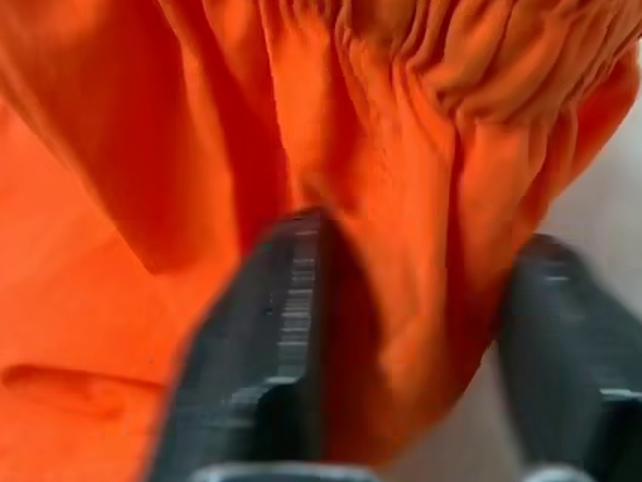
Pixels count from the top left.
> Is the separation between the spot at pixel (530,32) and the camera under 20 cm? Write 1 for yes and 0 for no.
1
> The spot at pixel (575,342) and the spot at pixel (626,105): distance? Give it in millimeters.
The 3D distance between the spot at pixel (575,342) and the spot at pixel (626,105) comes to 37 mm.
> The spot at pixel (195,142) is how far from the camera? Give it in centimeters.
The range from the camera to the spot at pixel (195,142) is 10.4 cm.
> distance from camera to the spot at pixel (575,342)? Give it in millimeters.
The spot at pixel (575,342) has a depth from the camera of 65 mm.
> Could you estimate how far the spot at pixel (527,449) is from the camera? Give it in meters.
The distance from the camera to the spot at pixel (527,449) is 0.075 m.
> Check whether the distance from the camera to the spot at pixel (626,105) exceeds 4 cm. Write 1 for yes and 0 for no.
1
